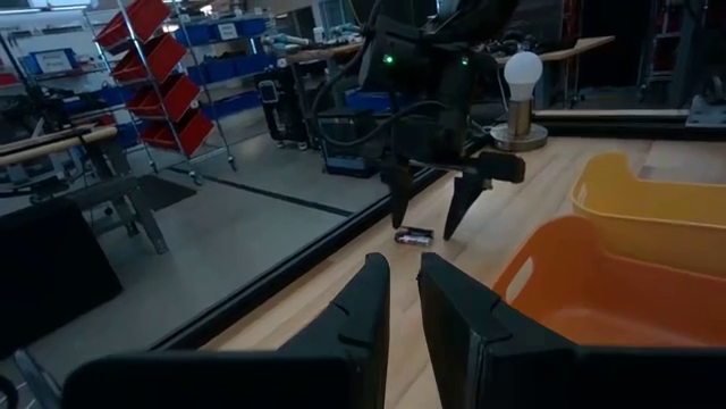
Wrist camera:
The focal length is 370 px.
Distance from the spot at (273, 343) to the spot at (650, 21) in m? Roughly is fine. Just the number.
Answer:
3.7
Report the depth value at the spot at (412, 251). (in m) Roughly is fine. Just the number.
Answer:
0.4
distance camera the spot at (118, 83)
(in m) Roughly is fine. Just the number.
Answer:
3.5
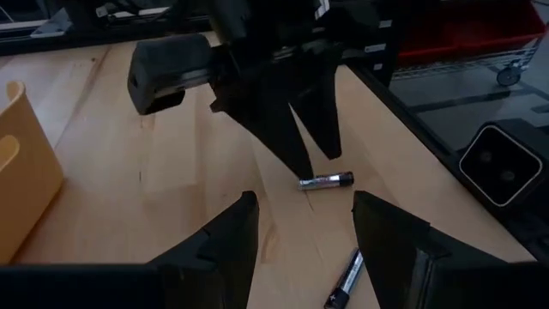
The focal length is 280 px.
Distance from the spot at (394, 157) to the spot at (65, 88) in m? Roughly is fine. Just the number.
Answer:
0.4
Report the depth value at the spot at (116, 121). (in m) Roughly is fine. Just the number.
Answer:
0.3
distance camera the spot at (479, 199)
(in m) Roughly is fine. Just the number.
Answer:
0.2
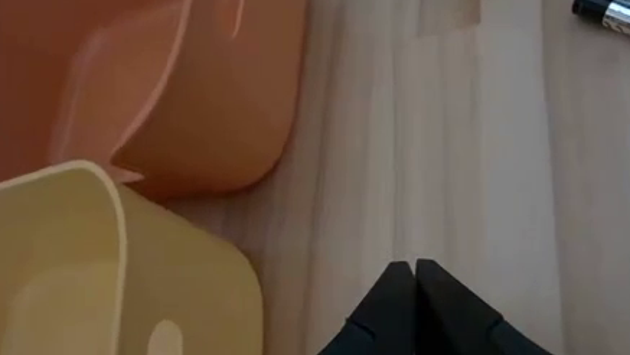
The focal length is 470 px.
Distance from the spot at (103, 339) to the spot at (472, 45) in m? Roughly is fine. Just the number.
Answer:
0.2
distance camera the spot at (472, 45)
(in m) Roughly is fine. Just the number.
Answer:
0.2
